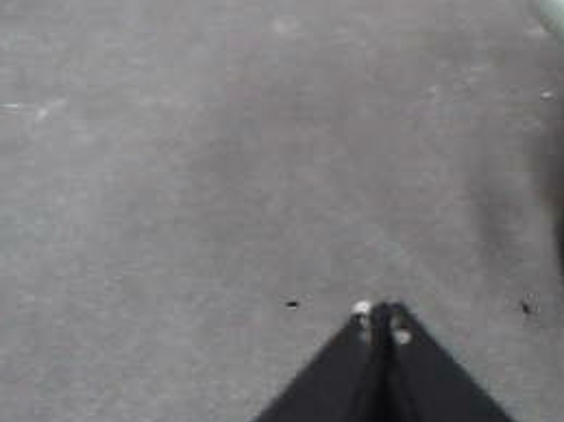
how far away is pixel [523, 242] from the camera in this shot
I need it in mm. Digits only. 326
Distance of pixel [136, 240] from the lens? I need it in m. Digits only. 0.335
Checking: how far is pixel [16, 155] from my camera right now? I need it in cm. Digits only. 37.8
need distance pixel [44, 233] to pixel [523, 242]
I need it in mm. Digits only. 159
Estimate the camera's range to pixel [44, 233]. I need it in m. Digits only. 0.340
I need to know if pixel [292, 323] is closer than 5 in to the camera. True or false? false
